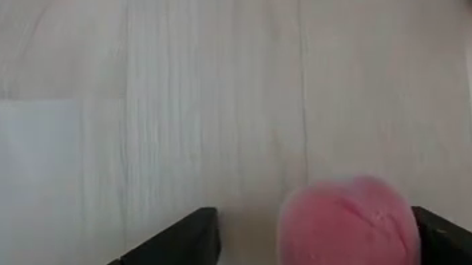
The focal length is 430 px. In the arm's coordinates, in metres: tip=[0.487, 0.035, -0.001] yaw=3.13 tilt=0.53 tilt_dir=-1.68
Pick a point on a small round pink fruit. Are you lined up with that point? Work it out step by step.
Small round pink fruit: at (349, 249)
Going straight down, the gripper lands at: (312, 227)
Gap right in the picture ≈ 0.004 m
Gap up in the picture ≈ -0.004 m
Picture right, in the arm's axes = (cos(yaw), sin(yaw)) = (cos(3.13), sin(3.13)) = (-1.000, 0.012)
Picture up, in the arm's axes = (-sin(yaw), cos(yaw)) = (-0.012, -1.000)
Move = gap right · picture right + gap up · picture up = 0.004 · (-1.000, 0.012) + (-0.004) · (-0.012, -1.000) = (-0.004, 0.004) m
Target = tip + move = (0.487, 0.035) + (-0.004, 0.004) = (0.483, 0.039) m
Distance to move = √((-0.004)² + 0.004²) = 0.006 m
Lined up (within 0.02 m)? 0.006 < 0.02, so yes
